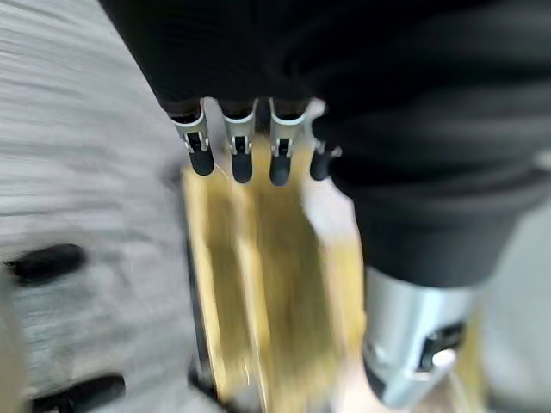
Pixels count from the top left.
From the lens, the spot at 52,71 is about 21.0in away.
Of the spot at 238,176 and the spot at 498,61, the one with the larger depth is the spot at 238,176.
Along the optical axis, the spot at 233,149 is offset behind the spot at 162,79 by 3.7in.
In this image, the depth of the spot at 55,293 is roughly 20.4in.
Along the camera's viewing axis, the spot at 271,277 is 19.6in out.
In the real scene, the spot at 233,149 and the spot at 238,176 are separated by 1.1in, point to point.
